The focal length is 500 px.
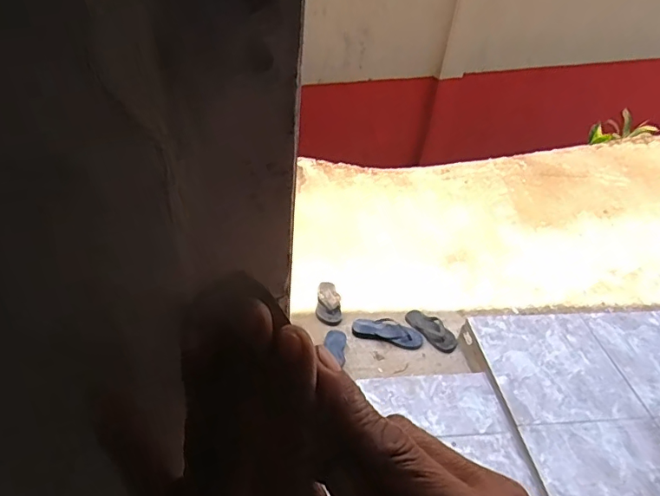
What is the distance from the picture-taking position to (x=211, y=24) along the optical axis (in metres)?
0.149

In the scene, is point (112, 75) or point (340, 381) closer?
point (112, 75)

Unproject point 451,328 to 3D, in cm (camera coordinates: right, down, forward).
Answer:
(41.4, 27.4, 172.8)

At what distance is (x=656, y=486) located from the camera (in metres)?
1.234

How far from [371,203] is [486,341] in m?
0.952

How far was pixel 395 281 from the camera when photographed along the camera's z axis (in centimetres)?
212.6

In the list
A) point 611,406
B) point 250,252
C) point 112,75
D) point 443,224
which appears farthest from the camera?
point 443,224

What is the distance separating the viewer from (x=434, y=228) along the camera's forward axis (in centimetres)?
221.2

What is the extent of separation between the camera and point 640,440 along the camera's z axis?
4.341 ft

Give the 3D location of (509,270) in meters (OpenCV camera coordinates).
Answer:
(0.729, 0.093, 2.060)

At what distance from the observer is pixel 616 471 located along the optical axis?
4.124ft

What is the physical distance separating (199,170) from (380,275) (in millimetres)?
1976

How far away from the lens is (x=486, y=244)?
214.4 centimetres

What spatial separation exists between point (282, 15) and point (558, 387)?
1520 millimetres

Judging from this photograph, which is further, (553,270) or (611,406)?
(553,270)

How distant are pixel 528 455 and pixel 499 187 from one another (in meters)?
1.498

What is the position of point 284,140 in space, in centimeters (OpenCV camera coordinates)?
(-1.6, -3.8, 17.5)

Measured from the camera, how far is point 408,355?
1.626 m

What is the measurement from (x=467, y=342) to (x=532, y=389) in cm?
23.5

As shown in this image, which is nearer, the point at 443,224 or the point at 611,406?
the point at 611,406

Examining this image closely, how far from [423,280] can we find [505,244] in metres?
0.375

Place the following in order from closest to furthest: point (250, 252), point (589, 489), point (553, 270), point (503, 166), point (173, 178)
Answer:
point (173, 178) < point (250, 252) < point (589, 489) < point (553, 270) < point (503, 166)

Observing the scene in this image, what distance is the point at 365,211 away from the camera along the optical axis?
7.423ft
